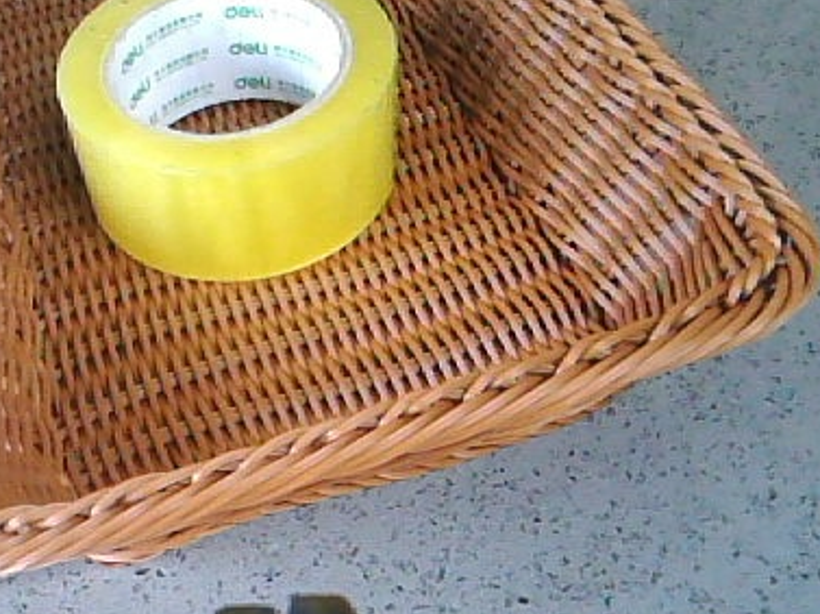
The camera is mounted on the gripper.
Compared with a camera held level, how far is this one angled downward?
About 50°
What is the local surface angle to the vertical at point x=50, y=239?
About 90°
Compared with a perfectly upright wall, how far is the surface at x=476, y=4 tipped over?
About 29°
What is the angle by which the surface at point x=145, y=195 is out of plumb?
About 6°
